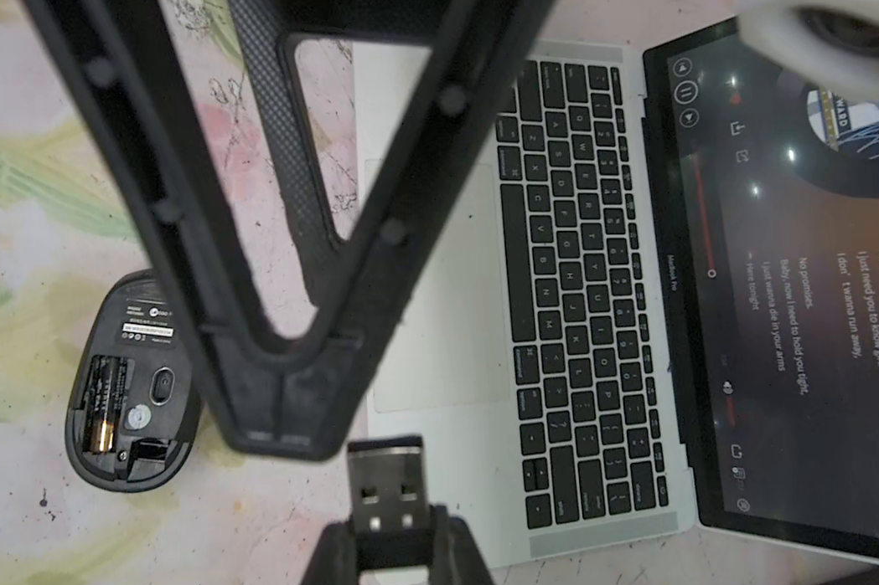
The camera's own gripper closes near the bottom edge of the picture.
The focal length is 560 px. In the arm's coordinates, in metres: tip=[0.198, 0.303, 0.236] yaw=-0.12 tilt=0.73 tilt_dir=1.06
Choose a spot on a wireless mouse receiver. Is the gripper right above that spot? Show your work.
Wireless mouse receiver: pixel (382, 478)
Where the gripper would land: (391, 549)
Error right in the image ≈ -0.005 m
Error up in the image ≈ 0.013 m
Image right, in the arm's axes = (cos(yaw), sin(yaw)) = (cos(-0.12), sin(-0.12)) = (0.993, -0.120)
Image up, in the arm's axes = (-sin(yaw), cos(yaw)) = (0.120, 0.993)
Move = error right · image right + error up · image up = -0.005 · (0.993, -0.120) + 0.013 · (0.120, 0.993) = (-0.003, 0.014) m
New position = tip + move = (0.198, 0.303) + (-0.003, 0.014) = (0.195, 0.317) m
Distance to move = √((-0.003)² + 0.014²) = 0.014 m
Lined up (within 0.02 m)? 0.014 < 0.02, so yes
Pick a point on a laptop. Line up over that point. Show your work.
Laptop: pixel (575, 278)
Where the gripper would land: (391, 549)
Error right in the image ≈ 0.196 m
Error up in the image ≈ 0.074 m
Image right, in the arm's axes = (cos(yaw), sin(yaw)) = (cos(-0.12), sin(-0.12)) = (0.993, -0.120)
Image up, in the arm's axes = (-sin(yaw), cos(yaw)) = (0.120, 0.993)
Move = error right · image right + error up · image up = 0.196 · (0.993, -0.120) + 0.074 · (0.120, 0.993) = (0.204, 0.050) m
New position = tip + move = (0.198, 0.303) + (0.204, 0.050) = (0.402, 0.353) m
Distance to move = √(0.204² + 0.050²) = 0.210 m
Lined up before the move (within 0.02 m)? 0.210 ≥ 0.02, so no
